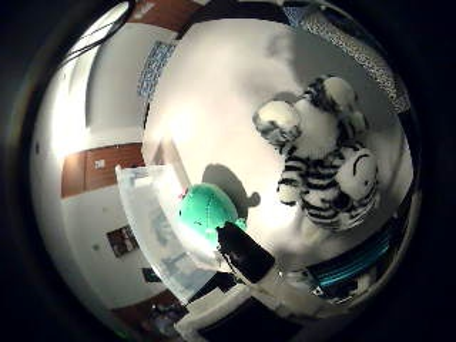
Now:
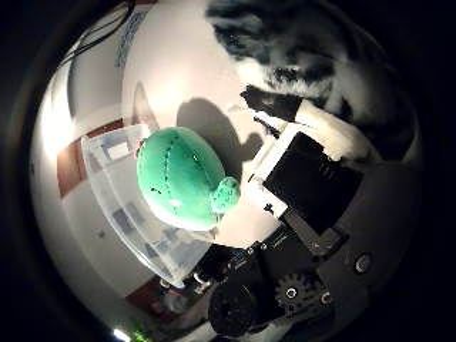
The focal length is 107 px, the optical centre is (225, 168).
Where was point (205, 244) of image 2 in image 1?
[210, 272]
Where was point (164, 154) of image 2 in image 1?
[206, 203]
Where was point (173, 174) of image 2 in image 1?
[211, 215]
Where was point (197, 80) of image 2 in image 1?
[222, 154]
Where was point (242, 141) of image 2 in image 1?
[248, 196]
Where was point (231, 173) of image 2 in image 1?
[241, 216]
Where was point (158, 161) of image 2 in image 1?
[203, 207]
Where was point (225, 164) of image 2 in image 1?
[238, 210]
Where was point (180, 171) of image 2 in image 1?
[215, 213]
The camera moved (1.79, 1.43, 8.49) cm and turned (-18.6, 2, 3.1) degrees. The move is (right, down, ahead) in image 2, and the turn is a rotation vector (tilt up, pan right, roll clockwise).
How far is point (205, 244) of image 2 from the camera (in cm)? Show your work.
Match in image 1: (210, 272)
Lens distortion: too large to triangulate
Depth by eye ~ 27.1 cm
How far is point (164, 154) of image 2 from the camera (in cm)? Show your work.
Match in image 1: (206, 203)
Lens distortion: too large to triangulate
Depth by eye ~ 8.2 cm
